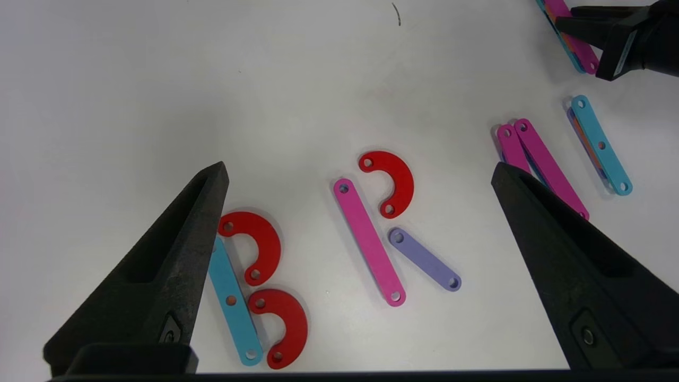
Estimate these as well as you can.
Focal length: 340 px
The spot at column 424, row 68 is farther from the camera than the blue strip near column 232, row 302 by 5.7 cm.
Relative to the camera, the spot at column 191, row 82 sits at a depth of 33.5 cm.
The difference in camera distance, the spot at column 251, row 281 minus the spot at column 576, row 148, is -6.4 cm.
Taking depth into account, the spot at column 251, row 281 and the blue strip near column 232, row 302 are 2.5 cm apart.
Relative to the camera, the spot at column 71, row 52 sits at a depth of 32.5 cm.
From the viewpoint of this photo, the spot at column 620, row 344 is 7.0 cm away.
